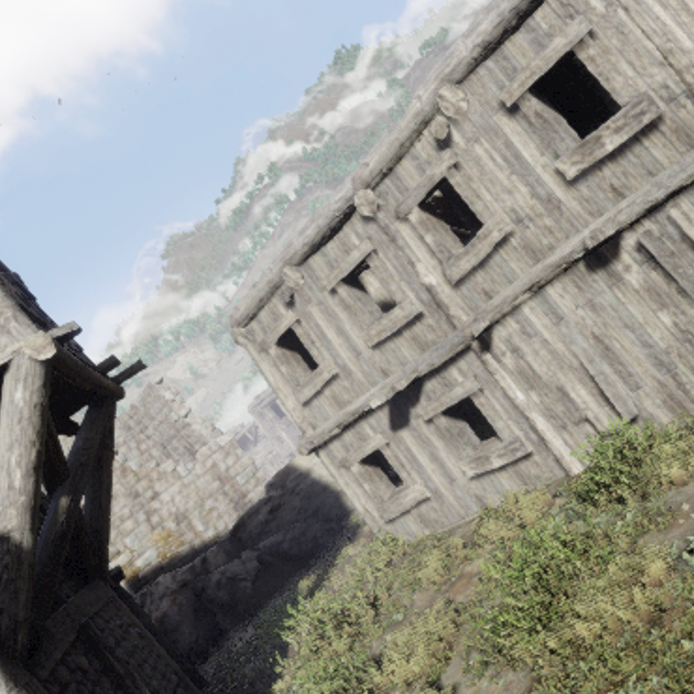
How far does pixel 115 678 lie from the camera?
9140 mm

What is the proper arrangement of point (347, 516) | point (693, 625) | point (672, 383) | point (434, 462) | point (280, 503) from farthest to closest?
point (280, 503), point (347, 516), point (434, 462), point (672, 383), point (693, 625)

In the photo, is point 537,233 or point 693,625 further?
point 537,233

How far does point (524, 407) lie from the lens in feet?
29.1

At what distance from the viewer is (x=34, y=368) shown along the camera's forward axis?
7.41 meters

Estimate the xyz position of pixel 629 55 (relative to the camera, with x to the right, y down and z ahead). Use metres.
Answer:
(3.18, -3.29, 6.13)

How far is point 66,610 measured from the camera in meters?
9.18

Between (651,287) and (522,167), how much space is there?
7.37ft

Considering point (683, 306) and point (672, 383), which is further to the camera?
point (672, 383)

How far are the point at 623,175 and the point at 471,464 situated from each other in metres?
5.24

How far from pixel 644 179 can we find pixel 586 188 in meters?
0.70

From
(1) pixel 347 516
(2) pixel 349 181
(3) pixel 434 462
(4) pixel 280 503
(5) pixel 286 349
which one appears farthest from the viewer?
(4) pixel 280 503

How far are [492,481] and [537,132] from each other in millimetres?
5644

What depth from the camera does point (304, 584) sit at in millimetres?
14537

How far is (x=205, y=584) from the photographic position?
17.1 meters

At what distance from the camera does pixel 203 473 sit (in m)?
24.3

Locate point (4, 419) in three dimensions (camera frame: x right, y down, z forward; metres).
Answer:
(-3.74, 0.75, 7.33)

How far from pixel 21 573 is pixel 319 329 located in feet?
18.3

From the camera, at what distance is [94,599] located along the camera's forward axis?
10.5m

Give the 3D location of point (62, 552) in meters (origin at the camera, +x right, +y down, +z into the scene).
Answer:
(-3.47, 2.51, 8.31)

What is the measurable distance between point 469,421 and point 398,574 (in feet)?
17.8

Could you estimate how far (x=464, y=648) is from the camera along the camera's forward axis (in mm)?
7133

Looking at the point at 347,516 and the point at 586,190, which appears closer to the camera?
the point at 586,190
